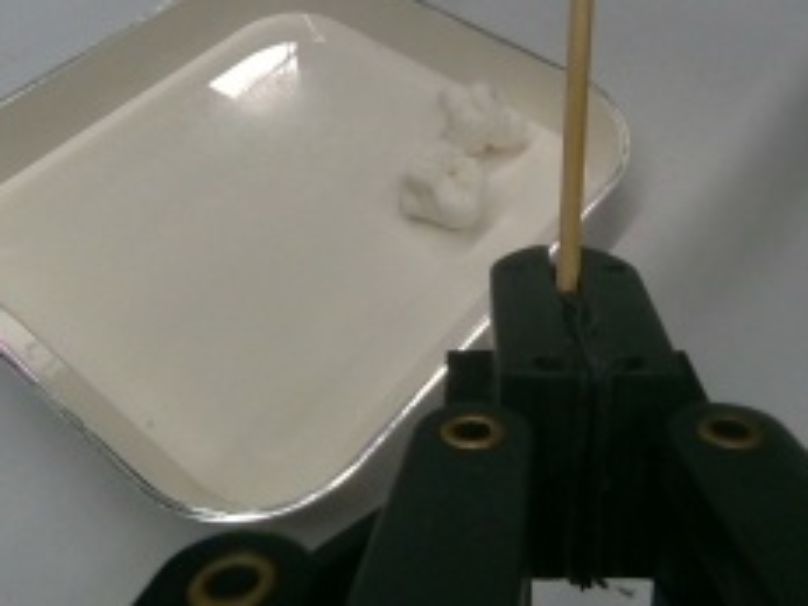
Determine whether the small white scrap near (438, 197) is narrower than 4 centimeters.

Yes.

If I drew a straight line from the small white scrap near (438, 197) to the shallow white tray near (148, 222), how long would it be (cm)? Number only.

8.0

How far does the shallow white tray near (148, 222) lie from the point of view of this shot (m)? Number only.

0.206

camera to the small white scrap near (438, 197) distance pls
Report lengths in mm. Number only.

196

